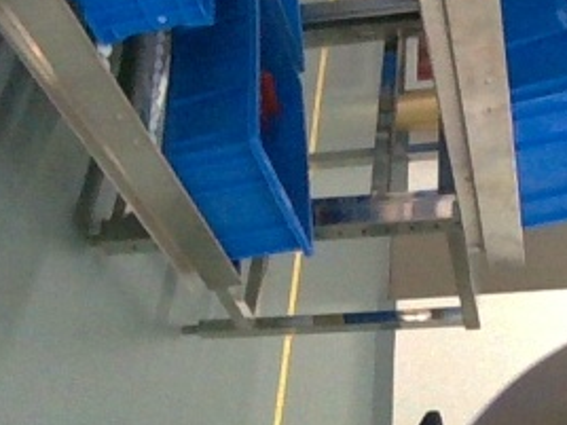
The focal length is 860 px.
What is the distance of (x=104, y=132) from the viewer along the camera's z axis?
1311 millimetres

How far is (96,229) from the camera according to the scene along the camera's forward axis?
1.898m

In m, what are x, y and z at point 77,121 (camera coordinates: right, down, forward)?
(-0.289, -0.129, 1.293)

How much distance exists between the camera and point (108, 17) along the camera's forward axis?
1.222 meters

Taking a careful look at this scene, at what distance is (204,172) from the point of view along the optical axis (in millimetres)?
1438

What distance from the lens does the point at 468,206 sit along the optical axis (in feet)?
4.475

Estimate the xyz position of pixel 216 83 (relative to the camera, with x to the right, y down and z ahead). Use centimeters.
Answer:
(-10.8, -21.5, 148.4)

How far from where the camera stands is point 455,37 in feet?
3.512

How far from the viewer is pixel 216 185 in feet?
4.810

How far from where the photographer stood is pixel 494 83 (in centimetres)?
113.6

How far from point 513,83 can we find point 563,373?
1.159 meters

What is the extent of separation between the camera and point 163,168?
138.3cm

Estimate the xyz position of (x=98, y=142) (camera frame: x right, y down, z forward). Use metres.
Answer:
(-0.267, -0.101, 1.327)
